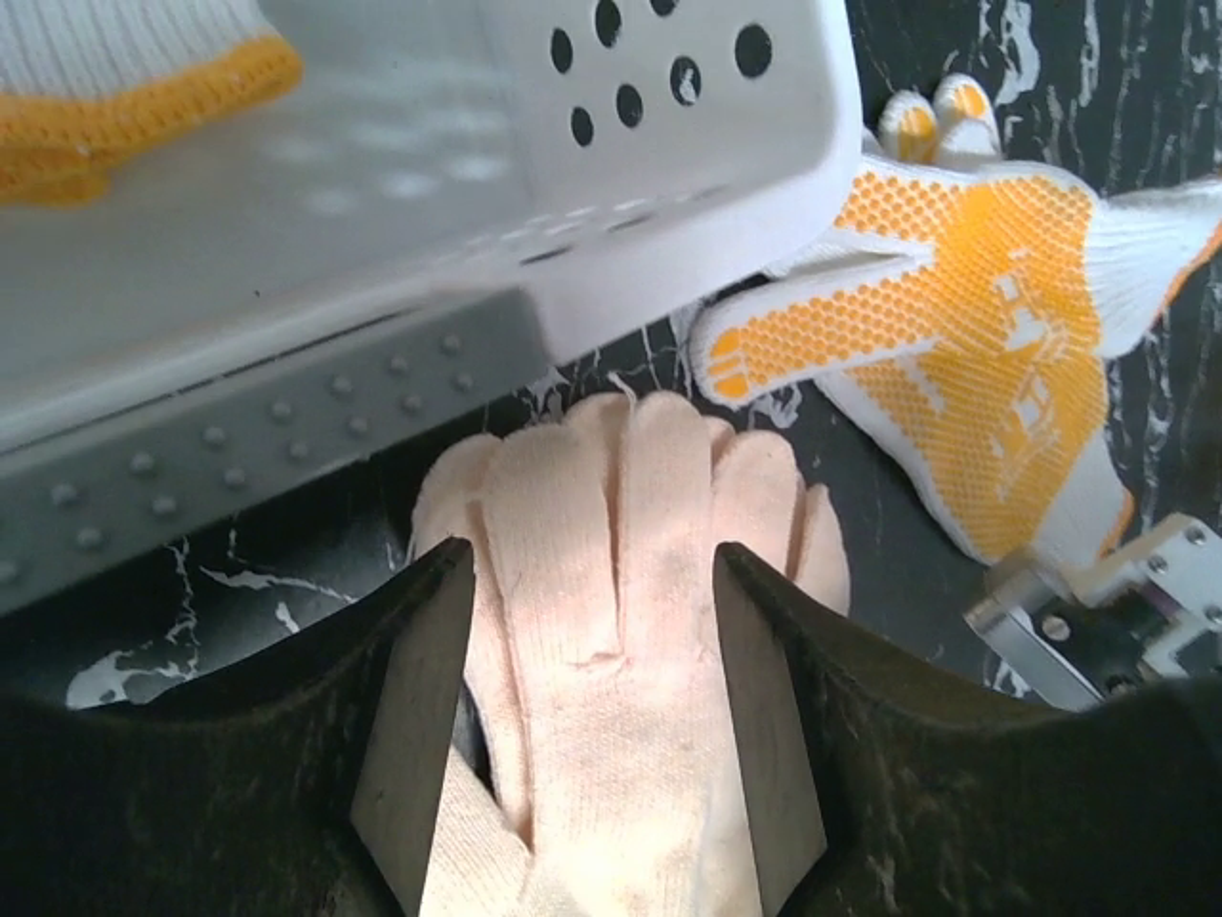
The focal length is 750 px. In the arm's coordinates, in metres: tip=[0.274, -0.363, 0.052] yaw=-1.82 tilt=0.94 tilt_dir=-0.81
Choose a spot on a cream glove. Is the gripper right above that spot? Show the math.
Cream glove: pixel (596, 516)
Where the gripper would land: (531, 537)
Offset right in the picture ≈ 0.018 m
Offset up in the picture ≈ 0.003 m
Picture right, in the arm's axes = (cos(yaw), sin(yaw)) = (cos(-1.82), sin(-1.82)) = (-0.247, -0.969)
Picture up, in the arm's axes = (-sin(yaw), cos(yaw)) = (0.969, -0.247)
Move = offset right × picture right + offset up × picture up = 0.018 × (-0.247, -0.969) + 0.003 × (0.969, -0.247) = (-0.002, -0.018) m
New position = tip + move = (0.274, -0.363) + (-0.002, -0.018) = (0.272, -0.381) m
Length of the move = √((-0.002)² + (-0.018)²) = 0.018 m
Lined up (within 0.02 m)? 0.018 < 0.02, so yes
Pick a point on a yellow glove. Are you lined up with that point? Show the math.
Yellow glove: pixel (969, 295)
Where the gripper would land: (531, 537)
Offset right in the picture ≈ 0.148 m
Offset up in the picture ≈ 0.062 m
Picture right, in the arm's axes = (cos(yaw), sin(yaw)) = (cos(-1.82), sin(-1.82)) = (-0.247, -0.969)
Picture up, in the arm's axes = (-sin(yaw), cos(yaw)) = (0.969, -0.247)
Move = offset right × picture right + offset up × picture up = 0.148 × (-0.247, -0.969) + 0.062 × (0.969, -0.247) = (0.024, -0.159) m
New position = tip + move = (0.274, -0.363) + (0.024, -0.159) = (0.298, -0.522) m
Length of the move = √(0.024² + (-0.159)²) = 0.161 m
Lined up (within 0.02 m)? 0.161 ≥ 0.02, so no
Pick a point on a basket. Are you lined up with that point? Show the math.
Basket: pixel (493, 186)
Where the gripper would land: (531, 537)
Offset right in the picture ≈ -0.003 m
Offset up in the picture ≈ 0.079 m
Picture right, in the arm's axes = (cos(yaw), sin(yaw)) = (cos(-1.82), sin(-1.82)) = (-0.247, -0.969)
Picture up, in the arm's axes = (-sin(yaw), cos(yaw)) = (0.969, -0.247)
Move = offset right × picture right + offset up × picture up = -0.003 × (-0.247, -0.969) + 0.079 × (0.969, -0.247) = (0.077, -0.017) m
New position = tip + move = (0.274, -0.363) + (0.077, -0.017) = (0.351, -0.380) m
Length of the move = √(0.077² + (-0.017)²) = 0.079 m
Lined up (within 0.02 m)? 0.079 ≥ 0.02, so no
